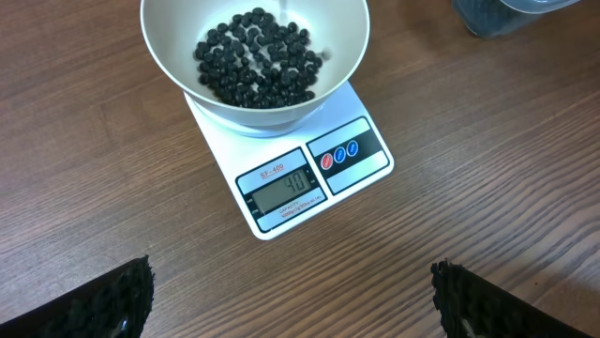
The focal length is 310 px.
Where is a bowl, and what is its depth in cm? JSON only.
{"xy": [178, 20], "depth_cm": 25.0}
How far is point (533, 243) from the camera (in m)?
0.31
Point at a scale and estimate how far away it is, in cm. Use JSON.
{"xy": [296, 164], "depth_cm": 27.9}
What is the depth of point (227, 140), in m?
0.28
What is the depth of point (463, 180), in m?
0.32
